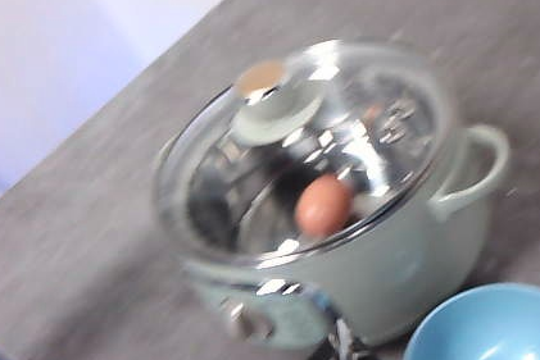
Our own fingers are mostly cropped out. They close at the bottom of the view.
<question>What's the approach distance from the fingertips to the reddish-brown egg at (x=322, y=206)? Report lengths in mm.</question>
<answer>317 mm</answer>
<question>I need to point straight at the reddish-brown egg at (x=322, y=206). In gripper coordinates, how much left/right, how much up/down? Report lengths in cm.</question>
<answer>left 1.6 cm / down 6.8 cm</answer>
